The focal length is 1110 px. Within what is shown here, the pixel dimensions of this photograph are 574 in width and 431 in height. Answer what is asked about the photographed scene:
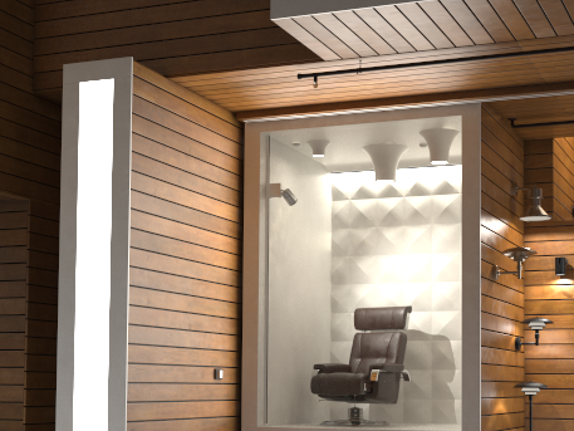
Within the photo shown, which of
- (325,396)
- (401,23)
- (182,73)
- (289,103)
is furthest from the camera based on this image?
(325,396)

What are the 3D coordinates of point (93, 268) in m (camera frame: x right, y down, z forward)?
(-1.35, 0.37, 7.81)

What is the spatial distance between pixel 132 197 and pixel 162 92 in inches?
36.5

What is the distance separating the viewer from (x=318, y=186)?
416 inches

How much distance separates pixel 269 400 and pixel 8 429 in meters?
2.15

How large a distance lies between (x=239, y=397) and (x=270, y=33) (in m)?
3.02

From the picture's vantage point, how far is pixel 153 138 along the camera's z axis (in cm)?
814

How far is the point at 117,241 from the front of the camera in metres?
7.76

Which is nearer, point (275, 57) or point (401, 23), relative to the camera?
point (401, 23)

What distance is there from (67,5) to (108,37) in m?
0.47

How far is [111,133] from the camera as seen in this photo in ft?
25.9

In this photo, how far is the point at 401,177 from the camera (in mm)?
10641

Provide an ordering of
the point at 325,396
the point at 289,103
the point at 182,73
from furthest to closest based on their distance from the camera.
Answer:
the point at 325,396 > the point at 289,103 > the point at 182,73

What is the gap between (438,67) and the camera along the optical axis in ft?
26.2

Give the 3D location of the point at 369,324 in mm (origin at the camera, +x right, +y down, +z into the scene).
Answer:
(760, 1001, 10133)

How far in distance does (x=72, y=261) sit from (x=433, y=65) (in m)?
2.90

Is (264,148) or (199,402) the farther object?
(264,148)

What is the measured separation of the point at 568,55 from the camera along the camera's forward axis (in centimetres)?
766

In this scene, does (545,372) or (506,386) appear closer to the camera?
(506,386)

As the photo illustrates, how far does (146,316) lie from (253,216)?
1.75 m

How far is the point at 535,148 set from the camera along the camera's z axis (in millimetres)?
10216

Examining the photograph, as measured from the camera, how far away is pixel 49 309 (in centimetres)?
883

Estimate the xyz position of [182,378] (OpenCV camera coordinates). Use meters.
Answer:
(-0.78, 1.23, 8.31)
